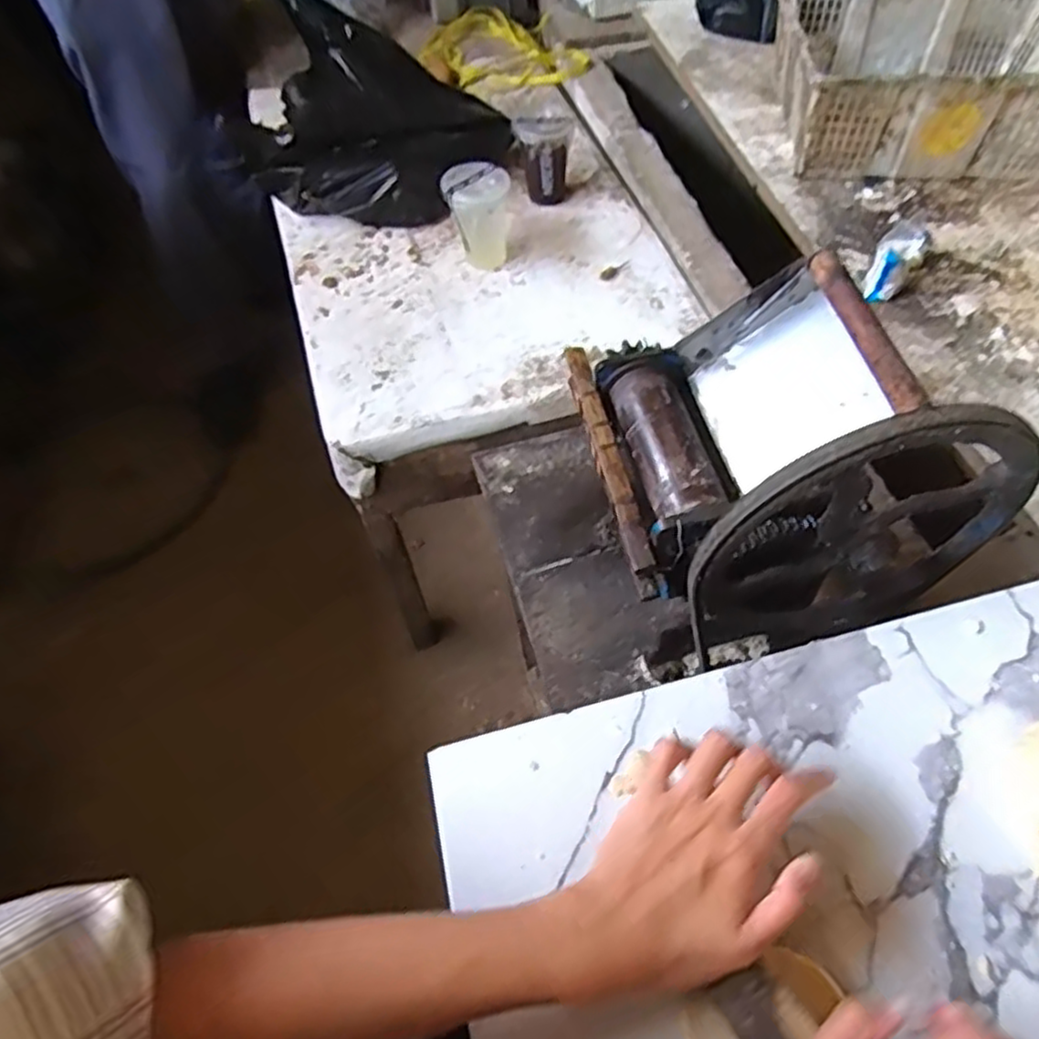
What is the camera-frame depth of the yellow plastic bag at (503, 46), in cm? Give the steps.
Edges: (430, 36), (579, 76)
True size parallel to the image plane ≈ 30.4 cm
Apparent size = √((579 − 430)² + (76 − 36)²) = 154 px
Focal length ≈ 720 px
Distance = focal length × true size ÷ apparent size = 720 × 30.4 ÷ 154 = 142.1 cm
